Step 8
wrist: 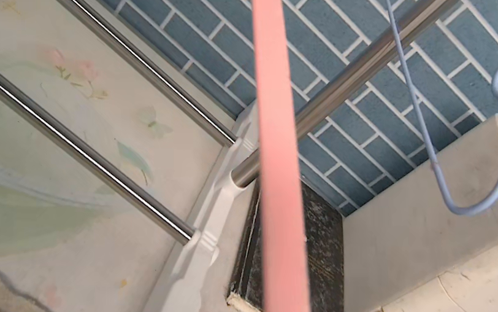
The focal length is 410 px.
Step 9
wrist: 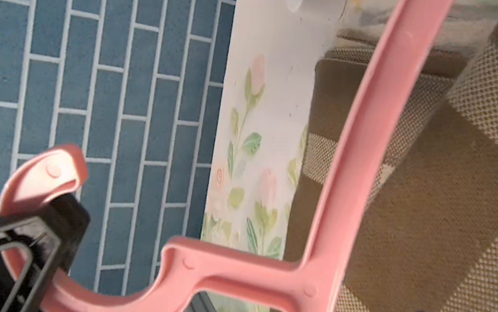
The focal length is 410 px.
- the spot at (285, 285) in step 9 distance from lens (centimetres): 15.5
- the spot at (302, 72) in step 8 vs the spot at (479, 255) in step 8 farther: spot at (302, 72) in step 8
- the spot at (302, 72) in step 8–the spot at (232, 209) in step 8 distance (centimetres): 22.1
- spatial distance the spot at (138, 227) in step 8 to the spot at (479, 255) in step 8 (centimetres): 34.9
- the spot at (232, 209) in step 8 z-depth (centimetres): 52.7
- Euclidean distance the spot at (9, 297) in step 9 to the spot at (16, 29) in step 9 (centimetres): 46.6
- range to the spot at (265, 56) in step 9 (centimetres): 48.1
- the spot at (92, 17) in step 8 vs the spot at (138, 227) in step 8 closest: spot at (138, 227) in step 8
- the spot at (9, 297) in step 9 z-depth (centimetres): 17.0
